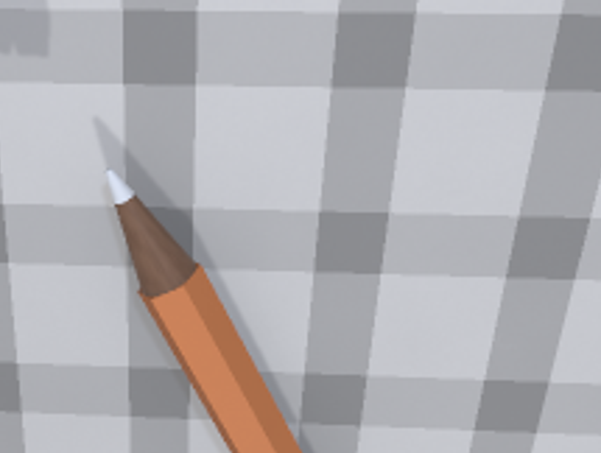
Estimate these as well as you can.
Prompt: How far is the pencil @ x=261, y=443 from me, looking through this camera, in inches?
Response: Approximately 6.2 inches.

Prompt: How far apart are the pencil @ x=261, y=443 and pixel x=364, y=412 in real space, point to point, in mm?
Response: Straight line: 20 millimeters.

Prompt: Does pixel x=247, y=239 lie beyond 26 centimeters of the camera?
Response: no

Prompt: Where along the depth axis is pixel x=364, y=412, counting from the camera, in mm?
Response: 167 millimeters, roughly.

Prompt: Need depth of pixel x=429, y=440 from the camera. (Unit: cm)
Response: Estimated at 17.1 centimeters.

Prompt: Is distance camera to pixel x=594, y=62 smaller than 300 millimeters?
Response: yes

